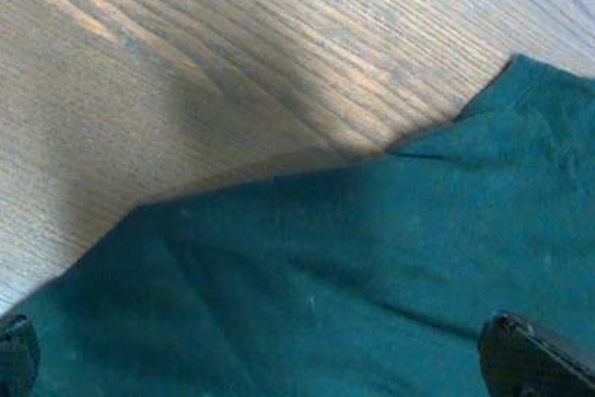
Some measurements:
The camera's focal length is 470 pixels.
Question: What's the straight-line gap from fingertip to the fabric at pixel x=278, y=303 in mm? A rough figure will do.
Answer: 152 mm

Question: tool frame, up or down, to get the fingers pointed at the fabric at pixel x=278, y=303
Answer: down

